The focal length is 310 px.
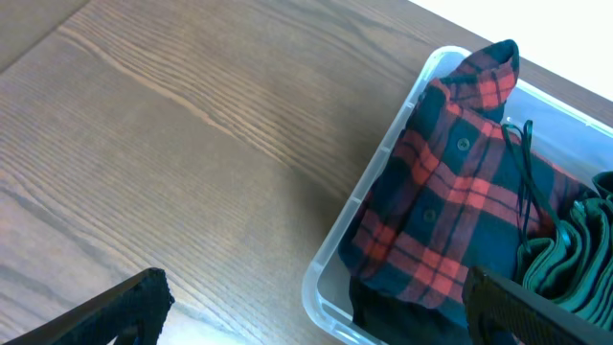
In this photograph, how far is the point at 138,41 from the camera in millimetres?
422

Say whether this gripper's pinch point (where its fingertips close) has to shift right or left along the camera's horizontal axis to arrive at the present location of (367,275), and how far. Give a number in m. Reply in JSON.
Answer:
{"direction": "right", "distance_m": 0.047}

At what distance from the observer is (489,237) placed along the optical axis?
244mm

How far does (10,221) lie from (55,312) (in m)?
0.113

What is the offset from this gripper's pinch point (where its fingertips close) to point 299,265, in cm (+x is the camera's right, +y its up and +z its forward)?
(-1.0, -6.8, 24.7)

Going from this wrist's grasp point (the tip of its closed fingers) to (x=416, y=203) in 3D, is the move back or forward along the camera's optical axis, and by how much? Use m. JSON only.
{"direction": "forward", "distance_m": 0.152}

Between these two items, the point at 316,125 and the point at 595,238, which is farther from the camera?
the point at 316,125

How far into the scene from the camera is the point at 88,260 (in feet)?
1.060

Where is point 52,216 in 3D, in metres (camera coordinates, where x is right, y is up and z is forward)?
(-0.279, -0.046, 0.334)

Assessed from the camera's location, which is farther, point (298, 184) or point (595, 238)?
point (298, 184)

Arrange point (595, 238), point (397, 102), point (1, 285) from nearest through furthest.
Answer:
point (595, 238), point (1, 285), point (397, 102)

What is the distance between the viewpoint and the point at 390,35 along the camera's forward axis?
468 millimetres

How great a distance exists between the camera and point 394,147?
24.9cm

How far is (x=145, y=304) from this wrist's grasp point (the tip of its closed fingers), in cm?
4.7

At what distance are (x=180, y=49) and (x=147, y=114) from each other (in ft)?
0.352

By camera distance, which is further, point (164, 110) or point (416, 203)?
point (164, 110)

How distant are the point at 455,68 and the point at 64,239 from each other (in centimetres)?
43.4

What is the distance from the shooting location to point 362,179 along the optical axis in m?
0.241

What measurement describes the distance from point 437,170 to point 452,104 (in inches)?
2.35

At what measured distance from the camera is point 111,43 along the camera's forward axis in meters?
0.417

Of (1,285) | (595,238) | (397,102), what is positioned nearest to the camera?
(595,238)

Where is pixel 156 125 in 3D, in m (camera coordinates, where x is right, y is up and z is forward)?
(-0.188, 0.060, 0.382)

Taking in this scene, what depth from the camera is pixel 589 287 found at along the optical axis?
0.224m

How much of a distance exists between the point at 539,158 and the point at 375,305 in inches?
7.57

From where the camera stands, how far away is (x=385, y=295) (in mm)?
255

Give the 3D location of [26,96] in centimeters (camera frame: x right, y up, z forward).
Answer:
(-34.8, 9.5, 37.9)

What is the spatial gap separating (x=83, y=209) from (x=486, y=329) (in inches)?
15.49
